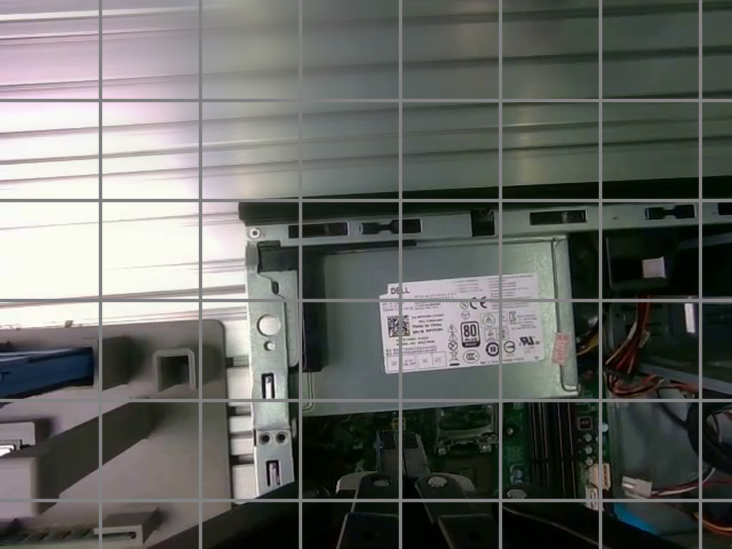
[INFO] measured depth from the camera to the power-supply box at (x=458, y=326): 8.5 inches
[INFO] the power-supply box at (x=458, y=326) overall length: 4.7 inches
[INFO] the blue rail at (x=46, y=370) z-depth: 11.0 inches
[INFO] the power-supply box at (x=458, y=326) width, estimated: 3.1 inches
